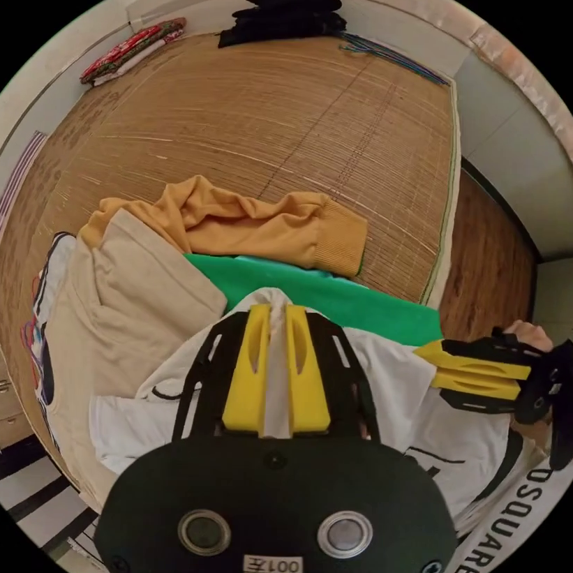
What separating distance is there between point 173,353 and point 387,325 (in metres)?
0.214

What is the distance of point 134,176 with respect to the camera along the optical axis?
10.58 inches

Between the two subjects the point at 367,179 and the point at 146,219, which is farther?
the point at 367,179

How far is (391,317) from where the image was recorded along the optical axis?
19.8 centimetres

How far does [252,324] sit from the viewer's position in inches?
3.93

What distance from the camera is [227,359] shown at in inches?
3.11

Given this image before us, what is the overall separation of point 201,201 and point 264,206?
0.073 m

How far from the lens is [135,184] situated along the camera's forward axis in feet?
0.872

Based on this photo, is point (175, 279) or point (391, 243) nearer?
point (175, 279)

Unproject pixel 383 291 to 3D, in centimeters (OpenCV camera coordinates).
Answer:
(11.8, 0.4, 22.2)

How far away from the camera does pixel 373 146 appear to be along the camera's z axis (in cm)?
26.3

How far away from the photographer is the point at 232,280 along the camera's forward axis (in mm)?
171

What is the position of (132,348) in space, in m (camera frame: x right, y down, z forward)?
(-0.140, 0.053, 0.139)

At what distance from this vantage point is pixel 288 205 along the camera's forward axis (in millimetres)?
209

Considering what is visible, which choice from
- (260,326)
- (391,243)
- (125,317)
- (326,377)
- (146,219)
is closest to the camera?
(326,377)

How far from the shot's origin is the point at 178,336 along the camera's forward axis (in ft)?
0.498

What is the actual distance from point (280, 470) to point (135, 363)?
0.559ft

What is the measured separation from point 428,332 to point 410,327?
3.2cm

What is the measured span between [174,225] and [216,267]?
76 millimetres

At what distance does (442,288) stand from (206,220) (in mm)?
319

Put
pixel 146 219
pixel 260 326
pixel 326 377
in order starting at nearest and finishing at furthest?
pixel 326 377, pixel 260 326, pixel 146 219

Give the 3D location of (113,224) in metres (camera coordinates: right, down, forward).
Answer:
(-0.196, -0.077, 0.166)

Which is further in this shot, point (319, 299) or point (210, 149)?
point (210, 149)
